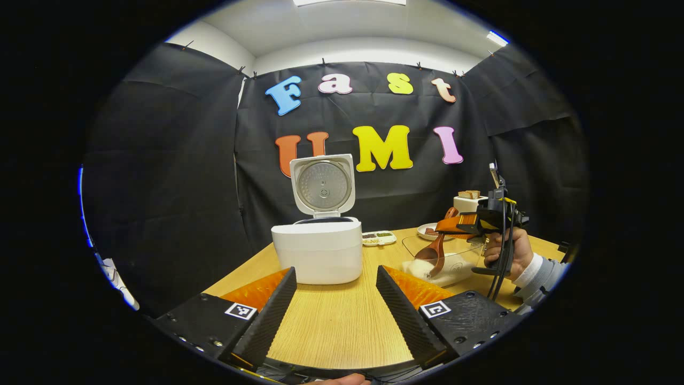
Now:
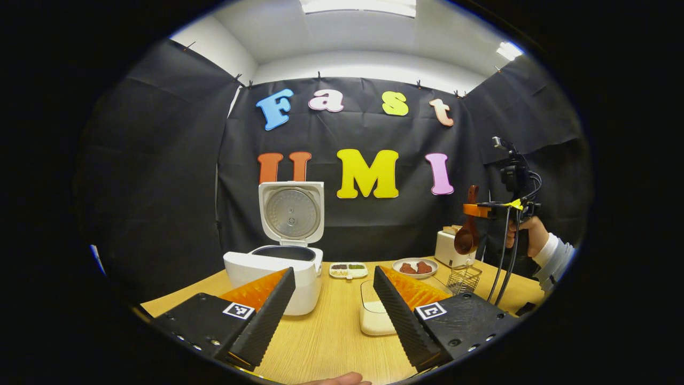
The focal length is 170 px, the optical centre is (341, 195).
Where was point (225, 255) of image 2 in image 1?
[274, 229]
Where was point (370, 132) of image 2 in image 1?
[380, 110]
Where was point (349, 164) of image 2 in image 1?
[365, 140]
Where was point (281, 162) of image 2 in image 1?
[300, 144]
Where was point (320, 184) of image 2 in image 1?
[349, 155]
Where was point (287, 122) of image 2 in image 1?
[300, 106]
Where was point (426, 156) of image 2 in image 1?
[434, 129]
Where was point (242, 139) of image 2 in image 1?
[256, 126]
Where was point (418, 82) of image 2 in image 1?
[418, 64]
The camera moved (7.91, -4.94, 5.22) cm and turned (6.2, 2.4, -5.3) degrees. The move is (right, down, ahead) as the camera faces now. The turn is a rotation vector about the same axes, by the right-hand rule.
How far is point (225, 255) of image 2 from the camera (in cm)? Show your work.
Match in image 1: (274, 229)
Lens distortion: too large to triangulate
Depth by eye ≈ 30.8 cm
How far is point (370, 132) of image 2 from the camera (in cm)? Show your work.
Match in image 1: (380, 110)
Lens distortion: too large to triangulate
Depth by eye ≈ 87.7 cm
